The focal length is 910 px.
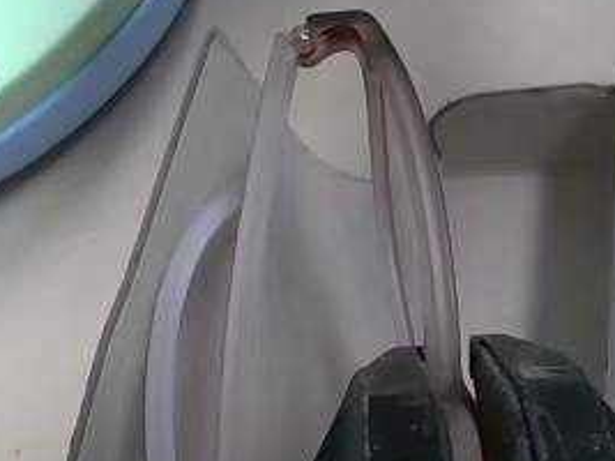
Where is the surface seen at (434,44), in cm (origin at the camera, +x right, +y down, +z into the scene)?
(3.1, -4.5, 22.0)

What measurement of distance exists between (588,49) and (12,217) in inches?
5.48

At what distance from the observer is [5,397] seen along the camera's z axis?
0.632ft

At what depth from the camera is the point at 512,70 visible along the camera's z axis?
8.19 inches

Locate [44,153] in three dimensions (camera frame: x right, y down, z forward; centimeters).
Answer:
(-6.4, -1.9, 22.7)

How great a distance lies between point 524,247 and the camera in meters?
0.176

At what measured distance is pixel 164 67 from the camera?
233mm

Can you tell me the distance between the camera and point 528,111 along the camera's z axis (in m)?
0.186

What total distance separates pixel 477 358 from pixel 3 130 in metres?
0.155

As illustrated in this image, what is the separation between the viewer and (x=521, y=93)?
0.189 m

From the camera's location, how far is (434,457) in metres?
0.072

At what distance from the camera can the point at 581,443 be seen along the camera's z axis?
0.235 feet

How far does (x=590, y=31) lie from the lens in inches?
8.12

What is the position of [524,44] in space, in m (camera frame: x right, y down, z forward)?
(0.050, -0.043, 0.211)
